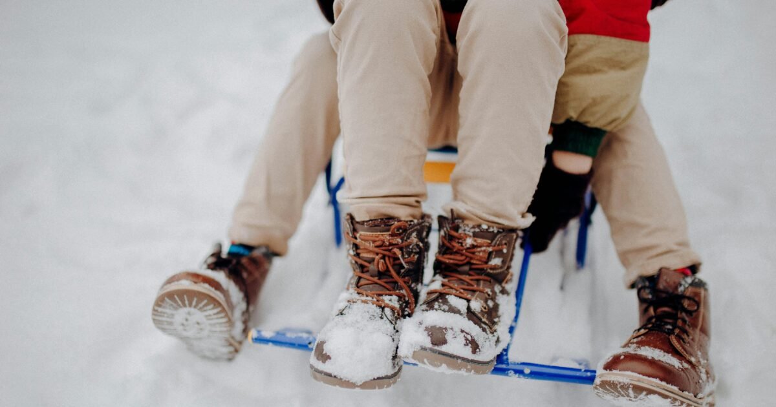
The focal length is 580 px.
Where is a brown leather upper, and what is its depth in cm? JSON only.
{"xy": [670, 334], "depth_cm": 69.6}
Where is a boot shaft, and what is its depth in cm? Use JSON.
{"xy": [388, 247], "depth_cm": 68.0}
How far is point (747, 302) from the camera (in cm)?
86.0
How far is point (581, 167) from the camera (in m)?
0.765
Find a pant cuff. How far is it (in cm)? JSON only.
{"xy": [659, 264], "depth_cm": 78.0}
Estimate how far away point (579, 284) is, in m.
0.947
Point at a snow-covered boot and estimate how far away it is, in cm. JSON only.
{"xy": [372, 305], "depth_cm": 66.4}
